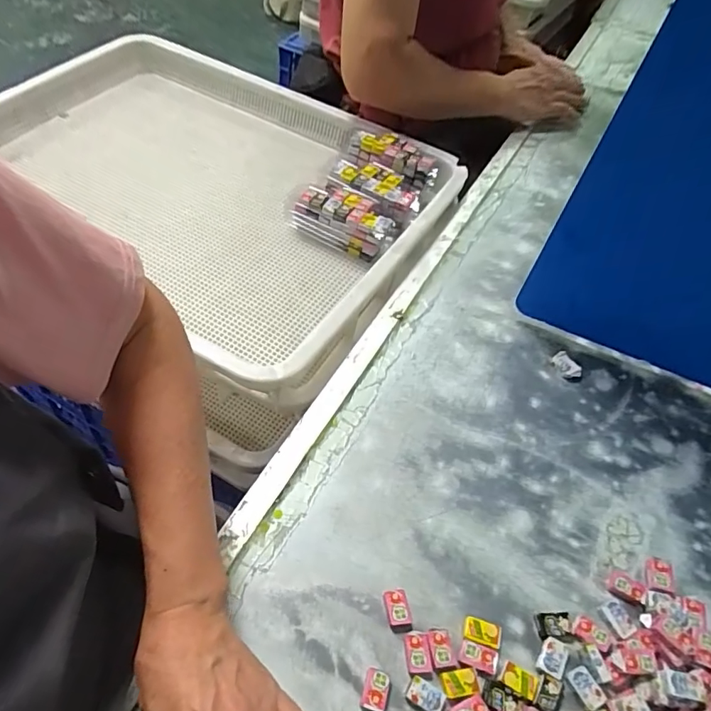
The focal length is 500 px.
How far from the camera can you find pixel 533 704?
1.107 feet

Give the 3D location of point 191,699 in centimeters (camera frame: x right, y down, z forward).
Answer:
(-9.4, 19.8, 25.6)

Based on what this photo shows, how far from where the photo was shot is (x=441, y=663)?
13.65 inches

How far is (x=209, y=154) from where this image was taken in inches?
31.08

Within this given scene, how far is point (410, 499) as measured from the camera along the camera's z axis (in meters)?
0.44

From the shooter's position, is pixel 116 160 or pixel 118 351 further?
pixel 116 160

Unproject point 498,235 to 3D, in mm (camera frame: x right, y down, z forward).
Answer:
(182, -148, 695)

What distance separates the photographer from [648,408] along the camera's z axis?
0.54 meters

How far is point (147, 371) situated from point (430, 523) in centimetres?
26.5

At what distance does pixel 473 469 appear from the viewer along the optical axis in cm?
46.6

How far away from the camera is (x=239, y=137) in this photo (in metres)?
0.81

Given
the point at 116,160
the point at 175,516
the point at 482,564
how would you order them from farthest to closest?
the point at 116,160 → the point at 482,564 → the point at 175,516

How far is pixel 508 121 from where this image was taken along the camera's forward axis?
845mm

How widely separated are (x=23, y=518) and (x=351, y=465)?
0.926 feet

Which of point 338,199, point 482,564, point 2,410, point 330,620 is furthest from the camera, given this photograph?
point 338,199

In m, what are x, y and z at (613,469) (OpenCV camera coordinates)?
(0.240, 0.111, 0.484)

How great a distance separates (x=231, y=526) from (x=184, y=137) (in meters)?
0.65

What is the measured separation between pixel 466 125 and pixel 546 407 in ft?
1.64

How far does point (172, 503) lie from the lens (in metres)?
0.31

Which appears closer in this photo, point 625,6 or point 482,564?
point 482,564

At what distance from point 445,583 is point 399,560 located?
0.132 ft

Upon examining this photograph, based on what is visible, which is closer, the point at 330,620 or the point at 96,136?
the point at 330,620

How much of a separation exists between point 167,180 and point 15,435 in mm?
644
